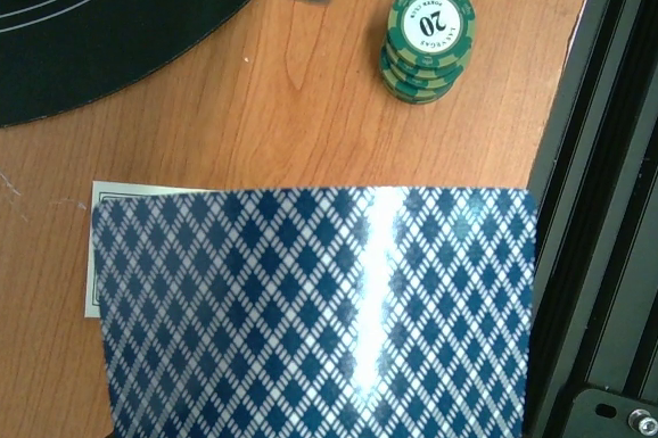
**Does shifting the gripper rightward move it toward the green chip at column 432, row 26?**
yes

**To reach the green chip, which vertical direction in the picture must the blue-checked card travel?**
up

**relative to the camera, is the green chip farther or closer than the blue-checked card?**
farther

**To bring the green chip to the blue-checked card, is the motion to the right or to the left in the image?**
left

